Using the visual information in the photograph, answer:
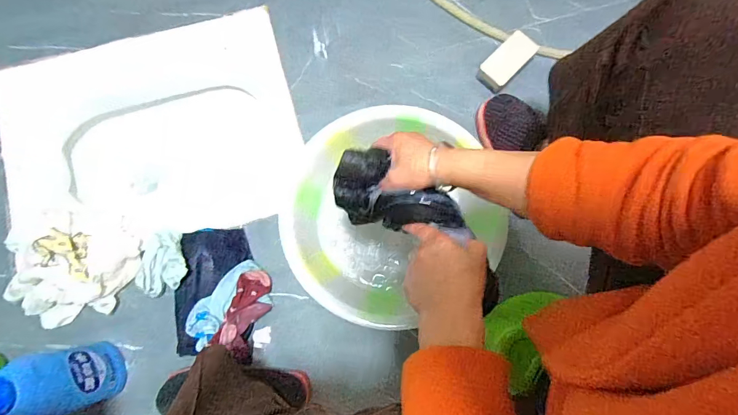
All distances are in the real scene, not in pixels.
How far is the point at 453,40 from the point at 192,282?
2.266 feet

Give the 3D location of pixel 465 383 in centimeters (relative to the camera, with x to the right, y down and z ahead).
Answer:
(7.3, 13.3, 28.7)

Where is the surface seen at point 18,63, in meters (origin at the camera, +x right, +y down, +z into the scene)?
(-0.714, -0.294, 0.821)

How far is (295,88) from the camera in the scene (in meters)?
0.78

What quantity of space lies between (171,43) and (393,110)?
51.1 cm

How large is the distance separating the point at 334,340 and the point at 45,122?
721 mm

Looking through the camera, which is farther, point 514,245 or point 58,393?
point 514,245

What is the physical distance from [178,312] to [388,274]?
36.5cm

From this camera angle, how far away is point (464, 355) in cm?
30.2

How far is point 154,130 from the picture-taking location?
0.94 metres

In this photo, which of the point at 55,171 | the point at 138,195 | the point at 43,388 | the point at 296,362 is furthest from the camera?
the point at 138,195

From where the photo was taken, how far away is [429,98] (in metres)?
0.78

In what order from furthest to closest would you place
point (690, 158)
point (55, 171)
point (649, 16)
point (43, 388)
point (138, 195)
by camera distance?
point (138, 195) → point (55, 171) → point (43, 388) → point (649, 16) → point (690, 158)

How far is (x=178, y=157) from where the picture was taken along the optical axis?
36.89 inches

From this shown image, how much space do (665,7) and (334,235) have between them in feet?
1.76

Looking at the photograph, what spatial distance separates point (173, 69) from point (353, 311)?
641 millimetres

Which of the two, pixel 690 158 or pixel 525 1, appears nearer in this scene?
pixel 690 158

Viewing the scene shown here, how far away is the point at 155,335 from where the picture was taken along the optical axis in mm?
697

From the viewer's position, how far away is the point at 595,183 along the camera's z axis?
31.6 centimetres

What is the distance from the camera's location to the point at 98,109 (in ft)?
2.69

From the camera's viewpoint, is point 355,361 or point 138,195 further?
point 138,195

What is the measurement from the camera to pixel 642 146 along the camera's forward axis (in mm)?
308

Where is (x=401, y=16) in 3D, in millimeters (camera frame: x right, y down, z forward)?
(70, -403, 812)
